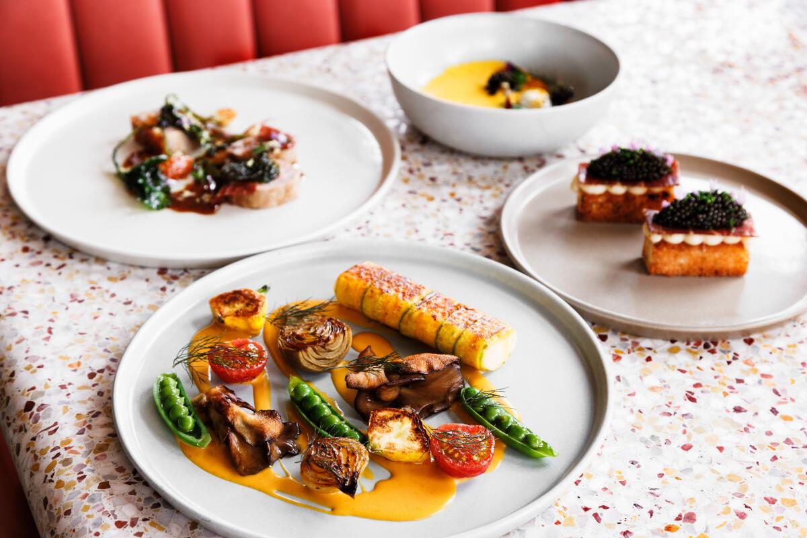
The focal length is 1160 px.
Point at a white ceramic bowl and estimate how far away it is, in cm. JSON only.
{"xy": [509, 47], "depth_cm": 93.3}
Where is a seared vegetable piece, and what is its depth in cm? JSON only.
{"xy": [426, 315], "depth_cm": 66.6}
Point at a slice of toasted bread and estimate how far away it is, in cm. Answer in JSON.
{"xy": [695, 259], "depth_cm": 72.5}
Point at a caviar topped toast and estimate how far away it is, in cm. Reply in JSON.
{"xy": [698, 237], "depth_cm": 71.7}
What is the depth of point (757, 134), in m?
0.889
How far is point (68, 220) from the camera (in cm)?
77.4
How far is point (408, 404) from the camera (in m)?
0.626
